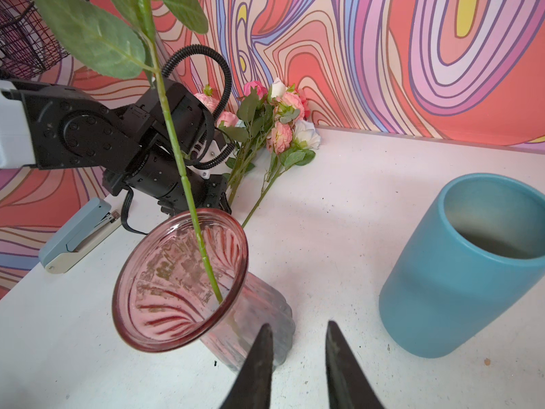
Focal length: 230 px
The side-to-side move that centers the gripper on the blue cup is 16.1 centimetres to the right.
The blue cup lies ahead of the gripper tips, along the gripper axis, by 9.9 centimetres.
